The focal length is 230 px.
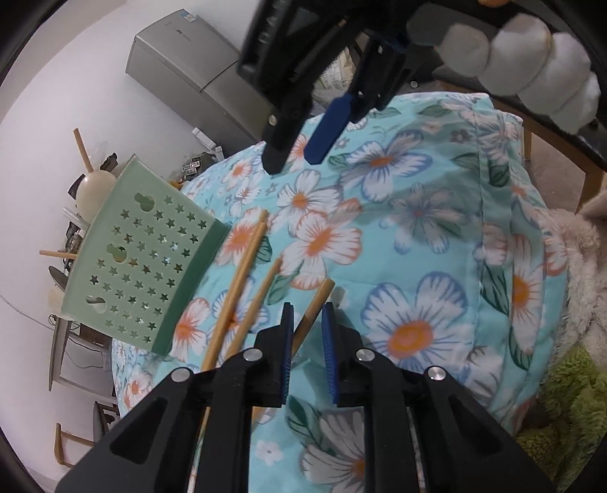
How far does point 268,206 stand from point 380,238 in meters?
0.13

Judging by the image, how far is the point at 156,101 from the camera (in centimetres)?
153.1

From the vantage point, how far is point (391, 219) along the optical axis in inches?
5.04

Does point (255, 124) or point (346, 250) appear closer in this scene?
point (346, 250)

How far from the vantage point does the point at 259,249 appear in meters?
0.19

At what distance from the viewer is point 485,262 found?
88mm

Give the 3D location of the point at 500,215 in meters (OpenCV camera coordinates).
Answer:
(0.105, -0.021, 0.090)

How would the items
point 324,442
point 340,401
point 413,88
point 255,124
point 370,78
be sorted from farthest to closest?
point 255,124 → point 413,88 → point 370,78 → point 324,442 → point 340,401

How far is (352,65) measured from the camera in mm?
1008

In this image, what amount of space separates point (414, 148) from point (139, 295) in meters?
0.28

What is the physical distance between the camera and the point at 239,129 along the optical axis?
1694 millimetres

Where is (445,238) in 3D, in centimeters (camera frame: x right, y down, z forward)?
(7.2, -0.9, 10.3)

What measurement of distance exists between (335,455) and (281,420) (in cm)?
3.6

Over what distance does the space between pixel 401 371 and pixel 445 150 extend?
13.8 cm

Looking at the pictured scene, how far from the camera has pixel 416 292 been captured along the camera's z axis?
0.331ft

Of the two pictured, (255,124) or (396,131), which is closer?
(396,131)

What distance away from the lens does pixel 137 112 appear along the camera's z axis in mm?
1437

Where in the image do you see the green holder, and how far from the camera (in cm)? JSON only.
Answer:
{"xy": [144, 258], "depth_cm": 19.9}
